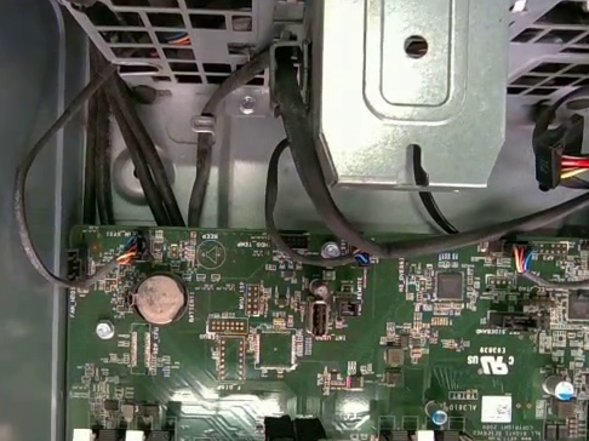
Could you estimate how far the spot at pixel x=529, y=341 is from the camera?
The spot at pixel x=529, y=341 sits about 0.210 m away.
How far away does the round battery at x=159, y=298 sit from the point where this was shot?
Depth: 0.192 m.
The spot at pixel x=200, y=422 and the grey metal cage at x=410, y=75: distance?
They're about 0.157 m apart.
